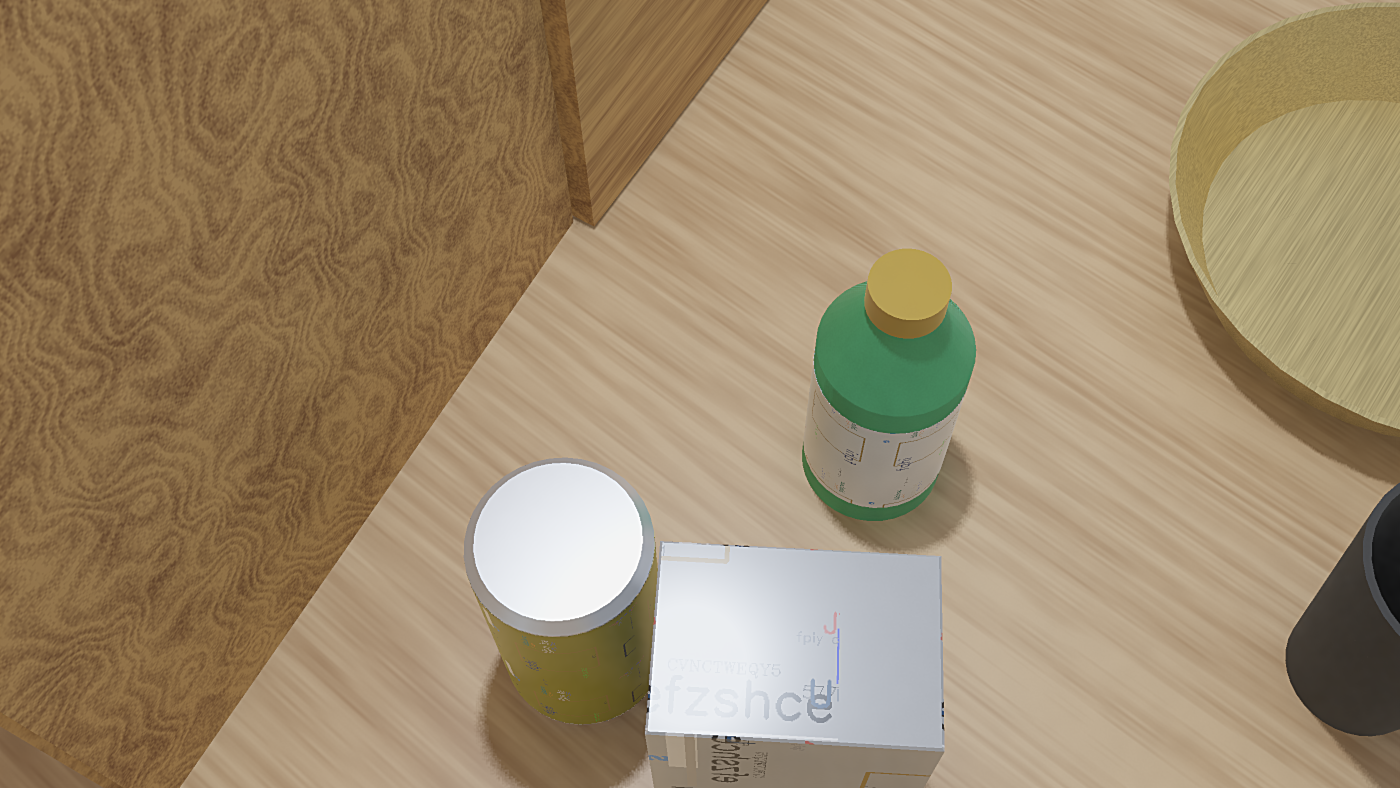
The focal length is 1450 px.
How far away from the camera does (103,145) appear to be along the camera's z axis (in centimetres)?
37.7

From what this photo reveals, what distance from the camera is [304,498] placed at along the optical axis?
22.44 inches

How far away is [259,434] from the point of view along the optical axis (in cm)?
51.6

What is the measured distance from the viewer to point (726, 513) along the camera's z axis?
2.078ft

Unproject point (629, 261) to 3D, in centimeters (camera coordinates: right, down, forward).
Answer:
(-3.4, -6.3, 69.4)

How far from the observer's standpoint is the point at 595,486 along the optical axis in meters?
0.506

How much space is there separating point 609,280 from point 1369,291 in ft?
1.168

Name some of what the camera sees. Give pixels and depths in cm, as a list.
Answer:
- box (795, 668): 43.1 cm
- can (567, 586): 49.0 cm

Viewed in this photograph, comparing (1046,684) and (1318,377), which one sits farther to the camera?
(1318,377)

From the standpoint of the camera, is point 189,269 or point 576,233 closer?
point 189,269

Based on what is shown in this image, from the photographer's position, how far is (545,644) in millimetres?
494

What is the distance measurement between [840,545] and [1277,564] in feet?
0.612

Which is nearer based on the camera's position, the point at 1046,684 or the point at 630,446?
the point at 1046,684

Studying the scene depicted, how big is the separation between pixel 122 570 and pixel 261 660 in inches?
5.36

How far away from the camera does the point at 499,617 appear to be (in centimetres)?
48.8

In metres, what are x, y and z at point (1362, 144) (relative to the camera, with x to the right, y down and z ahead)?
(0.328, -0.123, 0.717)

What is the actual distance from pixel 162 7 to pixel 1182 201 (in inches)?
18.18

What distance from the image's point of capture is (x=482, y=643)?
23.90 inches
